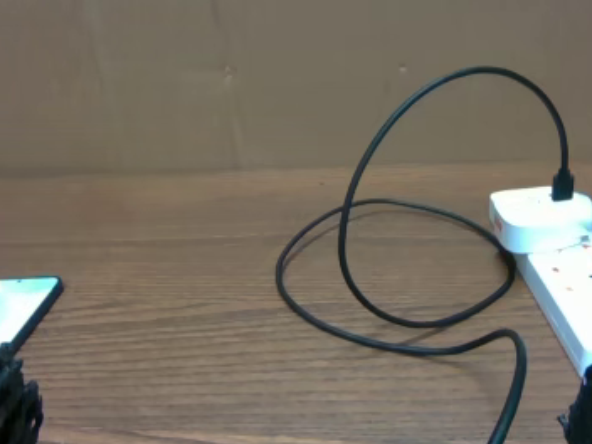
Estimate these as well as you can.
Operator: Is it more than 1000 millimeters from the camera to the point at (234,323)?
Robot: No.
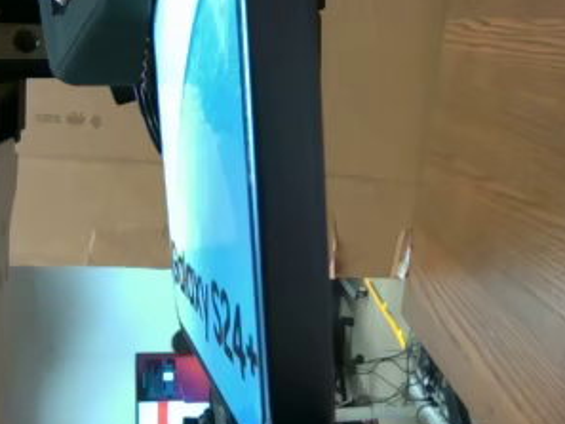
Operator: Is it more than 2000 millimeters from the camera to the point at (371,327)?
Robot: Yes.
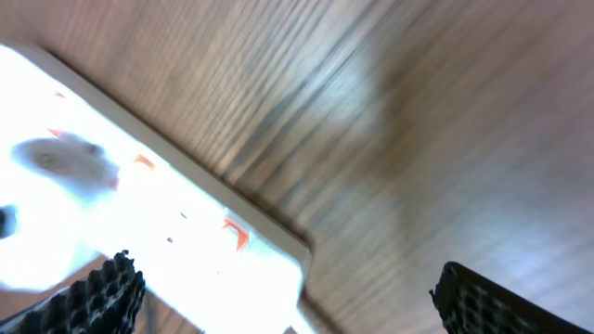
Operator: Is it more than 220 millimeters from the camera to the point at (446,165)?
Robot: No.
